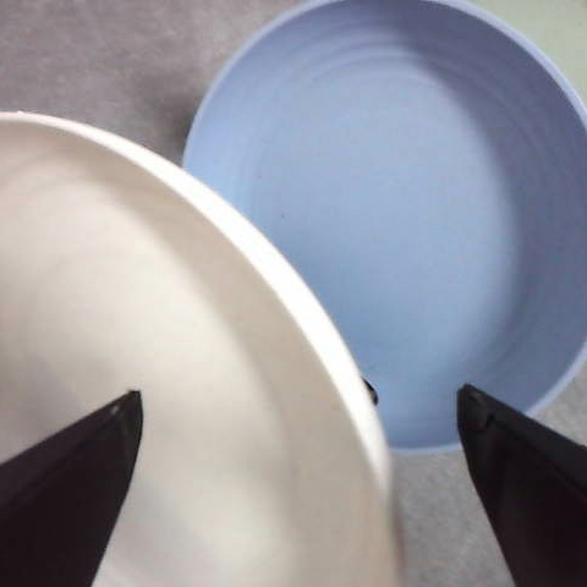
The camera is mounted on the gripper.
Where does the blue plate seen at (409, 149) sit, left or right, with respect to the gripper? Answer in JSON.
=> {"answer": "right"}
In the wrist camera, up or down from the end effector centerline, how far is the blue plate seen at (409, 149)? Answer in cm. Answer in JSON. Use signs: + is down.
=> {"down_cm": -4.6}
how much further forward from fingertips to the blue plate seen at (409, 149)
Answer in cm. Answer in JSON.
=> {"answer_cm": 13.5}
